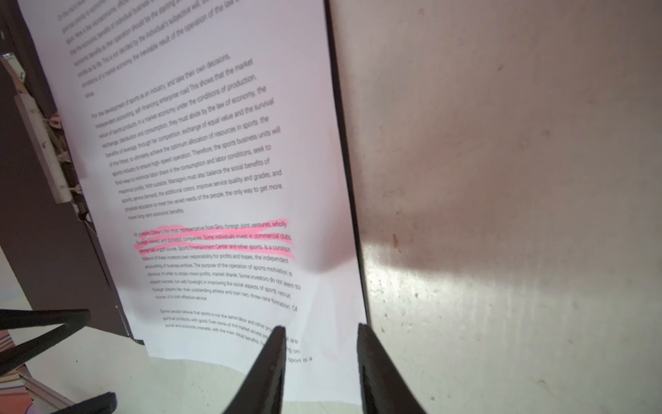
Camera-wise, the surface at (345, 389) or the surface at (213, 322), which is closer?
[A] the surface at (345, 389)
[B] the surface at (213, 322)
Answer: [A] the surface at (345, 389)
Guess how far the surface at (295, 293) is from the lens.
[A] 14.4 cm
[B] 56.6 cm
[C] 112.1 cm
[D] 28.6 cm
Answer: [A] 14.4 cm
The surface at (111, 230) to the surface at (500, 67), how far?
[A] 27.9 cm
[B] 19.5 cm
Answer: [A] 27.9 cm
camera to the surface at (500, 67) distance pls
[A] 8.2 cm
[B] 4.2 cm
[C] 2.2 cm
Answer: [A] 8.2 cm
Let me know the depth of the surface at (111, 230).
[A] 20.0 cm
[B] 31.7 cm
[C] 12.6 cm
[D] 8.0 cm
Answer: [A] 20.0 cm
What's the distance to the surface at (282, 176) from the camera position?
[A] 5.7 cm
[B] 12.5 cm
Answer: [B] 12.5 cm
What distance separates the surface at (104, 322) from the surface at (282, 176)?
[A] 107.7 cm
[B] 15.4 cm
[C] 56.3 cm
[D] 29.4 cm
Answer: [D] 29.4 cm
